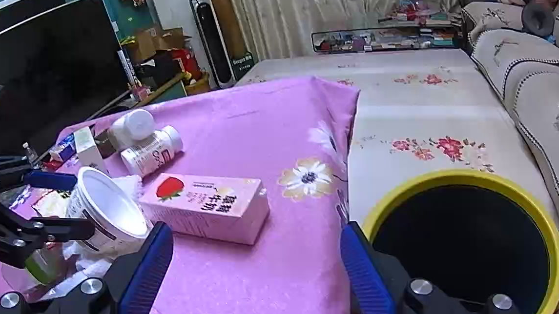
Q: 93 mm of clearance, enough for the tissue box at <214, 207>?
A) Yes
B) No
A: A) Yes
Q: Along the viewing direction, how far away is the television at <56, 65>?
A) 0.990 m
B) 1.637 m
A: B) 1.637 m
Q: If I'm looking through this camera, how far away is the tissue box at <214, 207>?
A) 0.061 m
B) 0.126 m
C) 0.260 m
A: C) 0.260 m
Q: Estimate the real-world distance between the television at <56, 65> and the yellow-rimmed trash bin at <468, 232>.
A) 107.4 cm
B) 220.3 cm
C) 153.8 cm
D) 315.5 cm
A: B) 220.3 cm
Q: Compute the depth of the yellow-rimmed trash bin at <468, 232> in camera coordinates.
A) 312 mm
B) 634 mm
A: A) 312 mm
